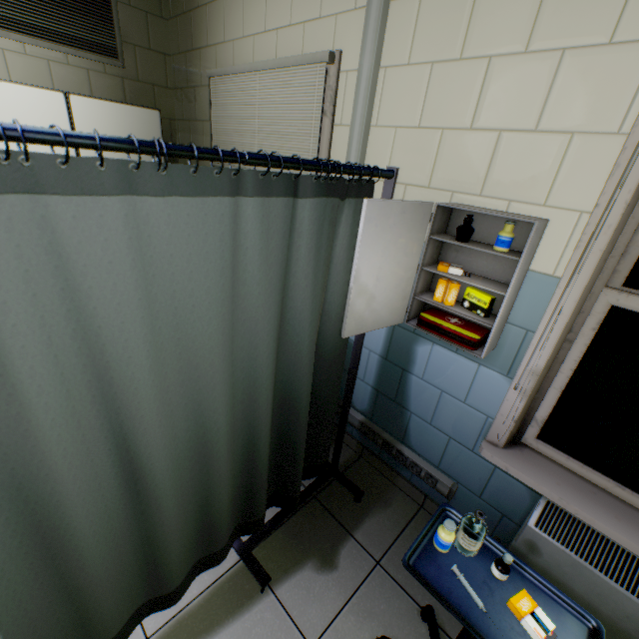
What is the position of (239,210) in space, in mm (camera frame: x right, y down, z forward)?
(-223, -303, 887)

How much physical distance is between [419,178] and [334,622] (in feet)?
7.07

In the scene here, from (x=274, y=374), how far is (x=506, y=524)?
1.52m

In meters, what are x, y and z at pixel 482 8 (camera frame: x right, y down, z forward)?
(0.63, -1.21, 1.24)

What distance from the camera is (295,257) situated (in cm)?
113

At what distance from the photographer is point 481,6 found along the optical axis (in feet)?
4.08

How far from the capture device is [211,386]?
3.39 feet

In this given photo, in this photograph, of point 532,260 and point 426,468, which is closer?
point 532,260

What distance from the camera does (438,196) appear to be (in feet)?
5.02

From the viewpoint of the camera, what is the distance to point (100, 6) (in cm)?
246

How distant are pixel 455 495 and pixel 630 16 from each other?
7.12ft

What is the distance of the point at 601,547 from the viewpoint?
4.43 feet

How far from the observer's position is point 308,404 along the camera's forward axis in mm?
1456

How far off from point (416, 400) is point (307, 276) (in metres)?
1.16

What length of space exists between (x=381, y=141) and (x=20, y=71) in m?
2.72

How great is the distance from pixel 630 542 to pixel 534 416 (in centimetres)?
53

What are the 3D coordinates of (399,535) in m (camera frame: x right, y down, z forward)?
(0.47, 1.27, 1.88)

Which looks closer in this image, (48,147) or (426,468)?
(426,468)

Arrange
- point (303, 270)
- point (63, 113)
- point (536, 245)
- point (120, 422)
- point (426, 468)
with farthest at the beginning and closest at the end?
point (63, 113) → point (426, 468) → point (536, 245) → point (303, 270) → point (120, 422)

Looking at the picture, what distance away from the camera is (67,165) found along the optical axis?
23.0 inches

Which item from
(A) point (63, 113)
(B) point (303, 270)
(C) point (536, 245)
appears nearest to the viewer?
(B) point (303, 270)

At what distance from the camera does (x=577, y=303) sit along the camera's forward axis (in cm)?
125

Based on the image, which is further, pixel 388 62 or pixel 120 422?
pixel 388 62
